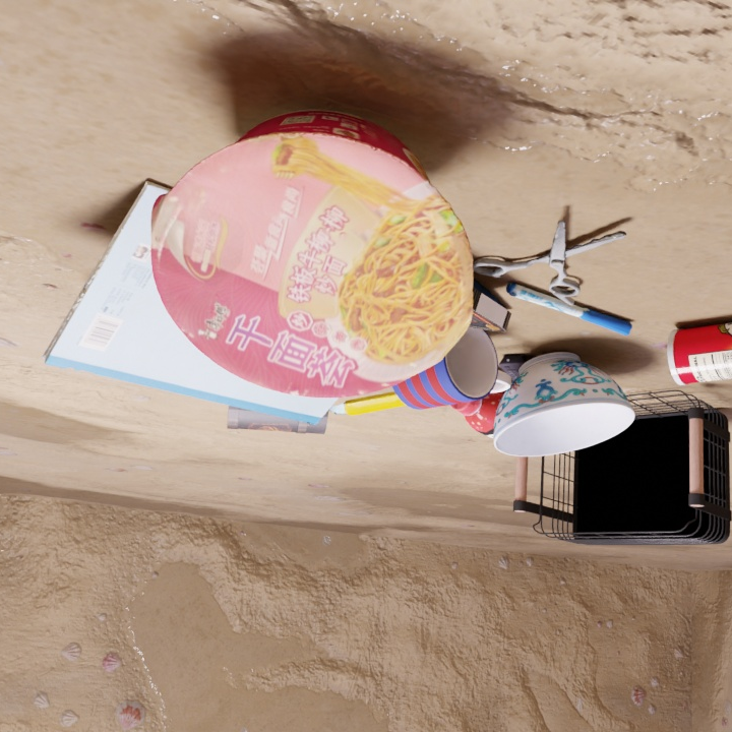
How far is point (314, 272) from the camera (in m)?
0.51
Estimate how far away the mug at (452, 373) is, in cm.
90.2
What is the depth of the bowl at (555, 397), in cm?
95.2
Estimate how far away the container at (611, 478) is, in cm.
111.7
